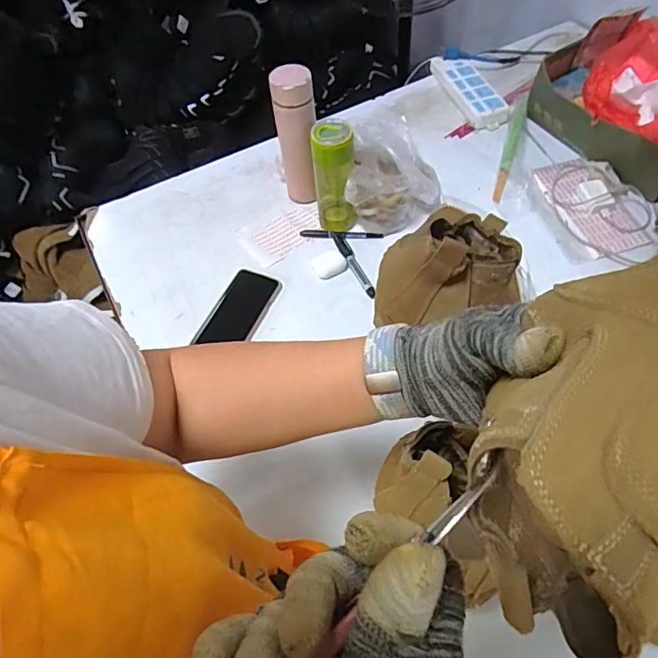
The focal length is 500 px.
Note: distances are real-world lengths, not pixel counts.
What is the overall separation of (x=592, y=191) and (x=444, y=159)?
285 mm

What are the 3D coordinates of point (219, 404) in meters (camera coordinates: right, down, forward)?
(-0.077, 0.053, 0.361)

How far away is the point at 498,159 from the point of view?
3.193 ft

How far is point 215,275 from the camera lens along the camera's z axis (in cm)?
85.3

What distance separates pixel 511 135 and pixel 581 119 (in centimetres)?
13.7

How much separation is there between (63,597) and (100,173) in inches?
65.02

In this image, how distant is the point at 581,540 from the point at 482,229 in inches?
14.37

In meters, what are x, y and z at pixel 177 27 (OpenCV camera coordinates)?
(-0.506, -1.009, 1.670)

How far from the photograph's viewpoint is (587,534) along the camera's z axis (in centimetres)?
16.7

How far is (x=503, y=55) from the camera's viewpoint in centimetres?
120.0

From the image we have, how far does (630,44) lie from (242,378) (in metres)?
0.99

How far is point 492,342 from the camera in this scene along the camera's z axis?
0.26 m

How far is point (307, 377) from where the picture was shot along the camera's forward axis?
13.70 inches

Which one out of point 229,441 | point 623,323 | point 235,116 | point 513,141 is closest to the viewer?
point 623,323

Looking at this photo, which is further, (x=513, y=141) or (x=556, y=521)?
(x=513, y=141)

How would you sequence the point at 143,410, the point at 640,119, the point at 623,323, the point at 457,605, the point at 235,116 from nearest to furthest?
the point at 457,605 < the point at 623,323 < the point at 143,410 < the point at 640,119 < the point at 235,116

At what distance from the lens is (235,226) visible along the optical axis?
91.7 centimetres

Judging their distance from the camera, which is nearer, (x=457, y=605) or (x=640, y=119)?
(x=457, y=605)

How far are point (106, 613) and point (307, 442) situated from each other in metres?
0.46

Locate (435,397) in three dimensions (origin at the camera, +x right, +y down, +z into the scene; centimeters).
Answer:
(6.7, 4.3, 31.5)

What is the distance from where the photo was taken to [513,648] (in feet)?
1.79

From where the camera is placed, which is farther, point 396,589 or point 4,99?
point 4,99

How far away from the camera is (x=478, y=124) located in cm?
102.6
